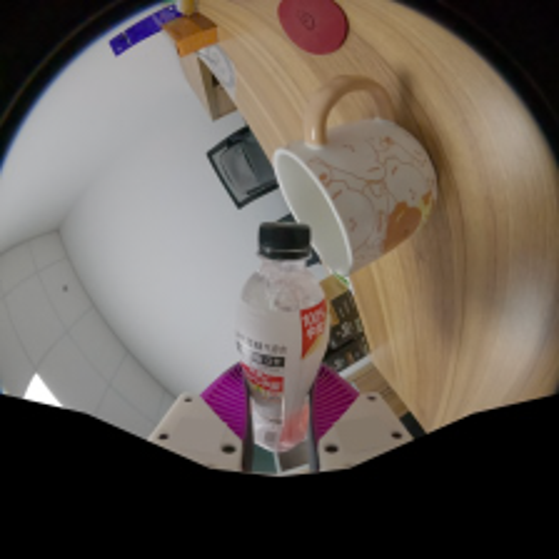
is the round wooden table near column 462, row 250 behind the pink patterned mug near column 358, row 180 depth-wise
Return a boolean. True
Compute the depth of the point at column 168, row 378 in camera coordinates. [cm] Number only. 198.2
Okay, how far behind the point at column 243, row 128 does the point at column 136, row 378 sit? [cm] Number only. 69.0
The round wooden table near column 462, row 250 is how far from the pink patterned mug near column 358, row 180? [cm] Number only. 10.5
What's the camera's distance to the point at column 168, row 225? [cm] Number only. 149.9
